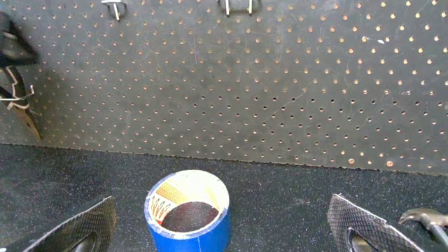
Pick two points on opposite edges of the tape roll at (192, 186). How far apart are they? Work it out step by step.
Real span ≈ 8.4 cm
Edges: (144, 211), (229, 211)
Span in pixels = 229 - 144 = 85 px
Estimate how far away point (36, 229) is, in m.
0.272
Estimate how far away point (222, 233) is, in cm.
22.5
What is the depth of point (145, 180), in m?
0.336
